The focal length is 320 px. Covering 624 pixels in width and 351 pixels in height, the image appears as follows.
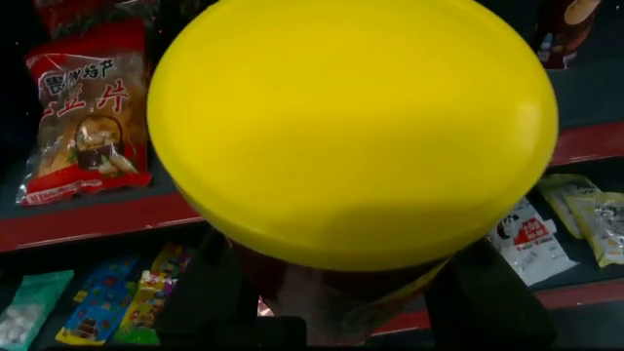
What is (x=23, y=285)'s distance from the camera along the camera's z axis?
2.651 feet

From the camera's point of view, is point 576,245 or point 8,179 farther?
point 576,245

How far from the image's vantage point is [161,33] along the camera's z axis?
1.722 ft

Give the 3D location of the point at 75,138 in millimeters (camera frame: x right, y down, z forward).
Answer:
(-302, -53, 400)

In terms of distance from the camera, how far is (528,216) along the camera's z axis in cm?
70.1

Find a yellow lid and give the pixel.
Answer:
(352,127)

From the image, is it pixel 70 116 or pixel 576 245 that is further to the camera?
pixel 576 245

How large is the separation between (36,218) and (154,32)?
32.5cm

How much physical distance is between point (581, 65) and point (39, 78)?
79.1cm

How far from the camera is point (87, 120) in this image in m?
0.403

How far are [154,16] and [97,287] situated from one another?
2.076ft

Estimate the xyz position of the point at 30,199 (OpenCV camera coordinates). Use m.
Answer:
(-0.364, 0.024, 0.406)

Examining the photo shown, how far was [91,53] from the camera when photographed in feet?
1.465

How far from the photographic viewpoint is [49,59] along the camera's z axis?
1.478 feet

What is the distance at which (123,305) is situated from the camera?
28.23 inches

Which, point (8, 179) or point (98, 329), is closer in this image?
point (8, 179)

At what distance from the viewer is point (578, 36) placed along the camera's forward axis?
1.467 ft

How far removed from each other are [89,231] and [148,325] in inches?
14.80
